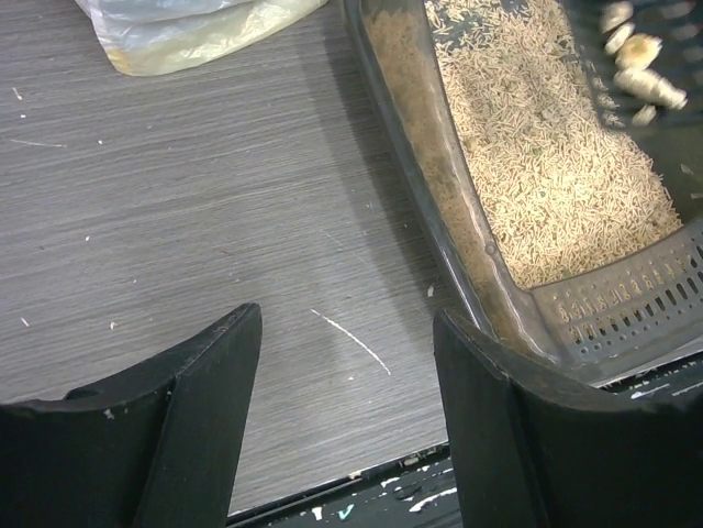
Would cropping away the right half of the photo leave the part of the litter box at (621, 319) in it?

No.

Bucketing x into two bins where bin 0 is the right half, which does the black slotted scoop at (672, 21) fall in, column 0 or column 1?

Column 0.

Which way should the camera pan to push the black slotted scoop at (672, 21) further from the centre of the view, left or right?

Left.

